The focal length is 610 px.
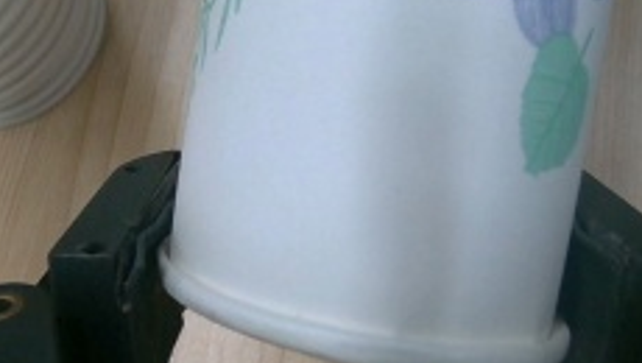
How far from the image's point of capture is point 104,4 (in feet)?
0.670

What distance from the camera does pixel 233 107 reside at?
7.3cm

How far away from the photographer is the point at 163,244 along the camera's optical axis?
0.086 meters

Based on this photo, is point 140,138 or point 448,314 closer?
point 448,314

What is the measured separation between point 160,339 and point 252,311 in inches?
0.99

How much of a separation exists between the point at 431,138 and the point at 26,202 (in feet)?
0.527

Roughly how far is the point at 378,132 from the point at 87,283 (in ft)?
0.130

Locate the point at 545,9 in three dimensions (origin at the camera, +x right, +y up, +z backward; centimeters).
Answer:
(2.5, 1.9, -6.8)

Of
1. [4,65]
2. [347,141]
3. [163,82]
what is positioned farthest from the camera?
[163,82]

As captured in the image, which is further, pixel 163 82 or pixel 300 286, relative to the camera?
pixel 163 82

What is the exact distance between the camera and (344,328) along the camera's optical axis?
0.224ft

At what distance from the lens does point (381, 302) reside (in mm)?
68

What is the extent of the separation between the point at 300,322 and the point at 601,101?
0.460 ft

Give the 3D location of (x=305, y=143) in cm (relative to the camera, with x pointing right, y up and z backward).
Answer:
(-0.2, 0.4, -6.8)

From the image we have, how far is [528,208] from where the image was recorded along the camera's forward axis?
7.1 centimetres

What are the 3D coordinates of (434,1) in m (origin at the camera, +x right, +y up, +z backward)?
(0.012, 0.019, -0.065)

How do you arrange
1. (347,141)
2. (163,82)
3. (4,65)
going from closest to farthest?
(347,141) < (4,65) < (163,82)

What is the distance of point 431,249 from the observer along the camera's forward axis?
68 millimetres

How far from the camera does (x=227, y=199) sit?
7.3cm

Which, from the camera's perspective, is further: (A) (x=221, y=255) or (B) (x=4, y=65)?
(B) (x=4, y=65)

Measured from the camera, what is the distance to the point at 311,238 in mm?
69

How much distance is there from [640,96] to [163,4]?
15.0 centimetres

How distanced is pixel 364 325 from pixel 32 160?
15.9cm
